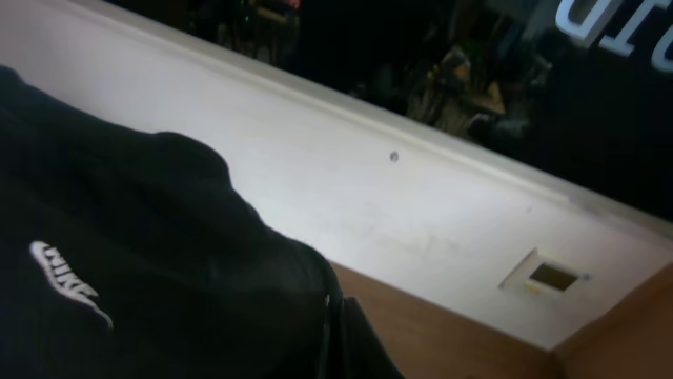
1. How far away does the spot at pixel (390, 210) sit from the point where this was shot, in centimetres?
72.6 centimetres
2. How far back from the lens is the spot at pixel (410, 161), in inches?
25.8 inches
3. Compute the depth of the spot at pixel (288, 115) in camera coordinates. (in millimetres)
671 millimetres
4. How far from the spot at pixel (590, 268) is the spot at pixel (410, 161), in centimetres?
42.3 centimetres
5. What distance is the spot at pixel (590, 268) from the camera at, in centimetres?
67.5 centimetres
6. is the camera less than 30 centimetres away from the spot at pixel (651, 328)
No
